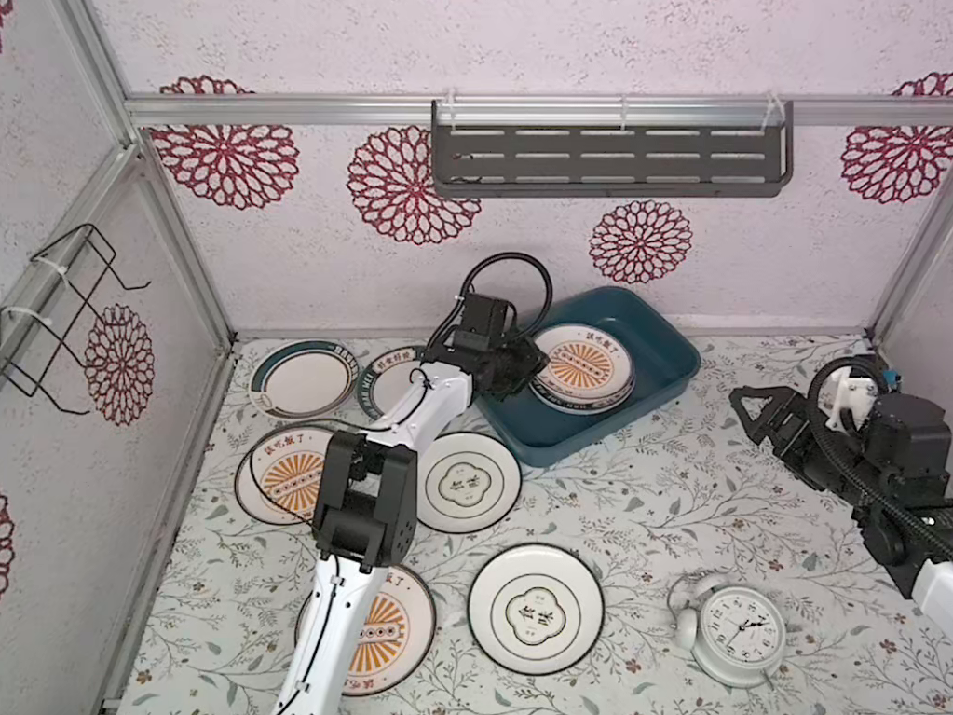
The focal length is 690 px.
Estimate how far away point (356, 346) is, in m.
1.234
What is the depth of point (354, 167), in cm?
103.9
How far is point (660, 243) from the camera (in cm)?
116.3
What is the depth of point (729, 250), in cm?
116.8
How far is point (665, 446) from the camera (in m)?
1.090
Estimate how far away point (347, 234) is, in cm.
113.1
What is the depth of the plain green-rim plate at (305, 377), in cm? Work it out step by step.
Edges: (251, 377), (359, 377)
True span ≈ 18.1 cm
Apparent span = 359 - 251 = 108 px
Depth = focal length × true span / apparent span = 690 × 18.1 / 108 = 115.6 cm
